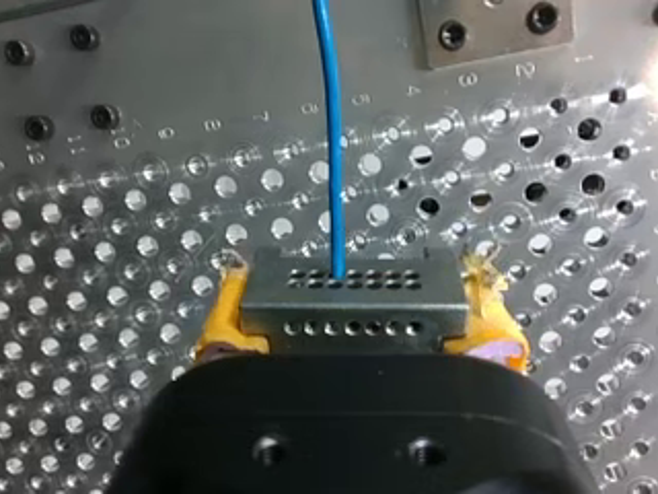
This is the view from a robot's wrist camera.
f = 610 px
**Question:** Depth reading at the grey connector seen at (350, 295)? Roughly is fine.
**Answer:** about 5 inches

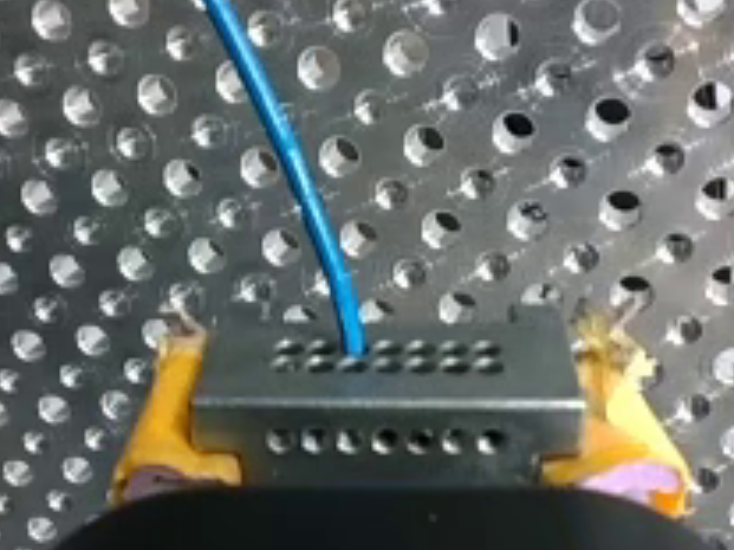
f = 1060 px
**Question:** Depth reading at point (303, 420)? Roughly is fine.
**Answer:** about 5 inches

